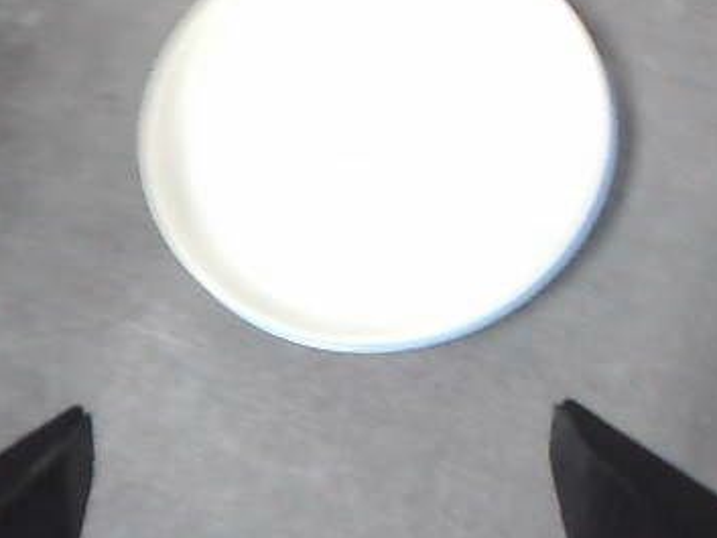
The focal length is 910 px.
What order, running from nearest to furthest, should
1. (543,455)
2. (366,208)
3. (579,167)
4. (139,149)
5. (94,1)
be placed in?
(543,455)
(579,167)
(366,208)
(139,149)
(94,1)

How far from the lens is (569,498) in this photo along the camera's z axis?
0.12m

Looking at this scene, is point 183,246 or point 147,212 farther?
point 147,212

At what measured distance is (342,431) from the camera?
0.38 m

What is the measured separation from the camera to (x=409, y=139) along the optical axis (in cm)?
42.3

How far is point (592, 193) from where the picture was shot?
0.38 metres

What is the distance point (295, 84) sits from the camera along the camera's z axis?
43.9cm

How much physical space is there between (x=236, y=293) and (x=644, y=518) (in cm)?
30.9

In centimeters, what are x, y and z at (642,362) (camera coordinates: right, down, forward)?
(11.2, 3.7, 37.1)

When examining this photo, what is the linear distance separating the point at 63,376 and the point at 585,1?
0.988 feet

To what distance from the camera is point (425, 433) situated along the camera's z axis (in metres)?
0.38

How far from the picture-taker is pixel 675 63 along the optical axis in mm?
415

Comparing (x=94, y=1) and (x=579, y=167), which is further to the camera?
(x=94, y=1)

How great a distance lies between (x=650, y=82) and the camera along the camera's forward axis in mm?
414

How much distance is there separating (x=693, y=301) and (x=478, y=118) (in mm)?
122

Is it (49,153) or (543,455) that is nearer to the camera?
(543,455)

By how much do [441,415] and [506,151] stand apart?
0.398 feet

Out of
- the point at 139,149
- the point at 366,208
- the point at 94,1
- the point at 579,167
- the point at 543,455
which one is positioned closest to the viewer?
the point at 543,455

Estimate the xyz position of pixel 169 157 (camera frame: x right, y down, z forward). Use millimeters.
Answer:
(-91, -54, 434)

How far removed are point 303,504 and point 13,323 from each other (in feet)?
0.54

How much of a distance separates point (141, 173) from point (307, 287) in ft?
0.36

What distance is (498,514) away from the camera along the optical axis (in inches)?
14.21

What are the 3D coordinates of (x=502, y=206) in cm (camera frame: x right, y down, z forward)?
(6.3, -2.8, 40.2)
